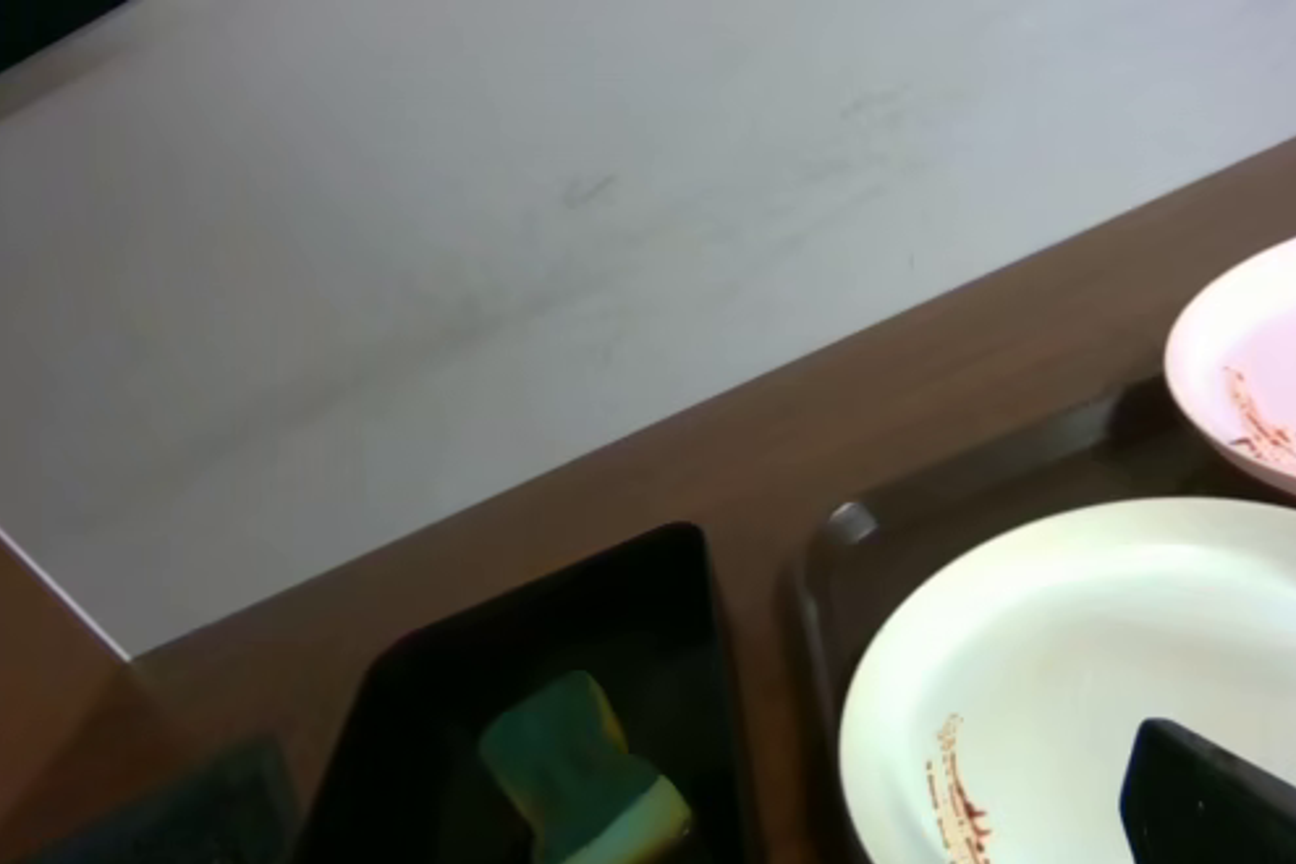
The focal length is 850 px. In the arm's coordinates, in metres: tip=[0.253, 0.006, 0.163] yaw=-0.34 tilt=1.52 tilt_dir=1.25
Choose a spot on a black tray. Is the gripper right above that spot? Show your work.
Black tray: pixel (399, 721)
Going straight down, the gripper lands: below the image
Error right in the image ≈ -0.235 m
Error up in the image ≈ 0.234 m
Image right, in the arm's axes = (cos(yaw), sin(yaw)) = (cos(-0.34), sin(-0.34)) = (0.943, -0.333)
Image up, in the arm's axes = (-sin(yaw), cos(yaw)) = (0.333, 0.943)
Move = error right * image right + error up * image up = -0.235 * (0.943, -0.333) + 0.234 * (0.333, 0.943) = (-0.144, 0.299) m
Target = tip + move = (0.253, 0.006) + (-0.144, 0.299) = (0.109, 0.305) m
Length of the move = sqrt((-0.144)^2 + 0.299^2) = 0.332 m
Lined up (within 0.02 m)? 0.332 >= 0.02, so no
